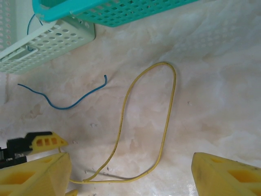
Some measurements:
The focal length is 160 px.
Seen from the gripper's frame, the fingertips reach the pale green basket at (53, 45) by moving 12.6cm to the left, 3.9cm up and 20.6cm forward.
